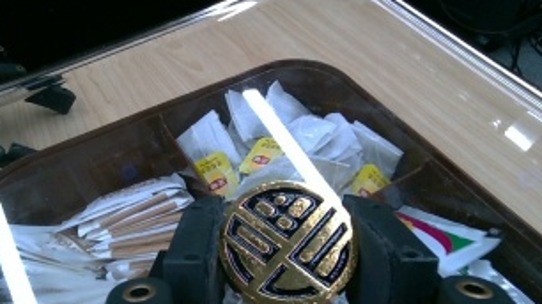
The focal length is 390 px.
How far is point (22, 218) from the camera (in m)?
0.24
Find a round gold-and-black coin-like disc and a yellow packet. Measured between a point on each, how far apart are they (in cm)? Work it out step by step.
Round gold-and-black coin-like disc: at (287, 250), depth ~ 8.8 cm
Yellow packet: at (215, 167), depth ~ 25.4 cm
Offset in the image plane ~ 4.5 cm
Depth offset = 25.4 - 8.8 = 16.6 cm
Straight-line distance = sqrt(offset in the image plane**2 + depth offset**2) = sqrt(4.5**2 + 16.6**2) = 17.2 cm
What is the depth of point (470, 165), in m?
0.30
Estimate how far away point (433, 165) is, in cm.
22.9
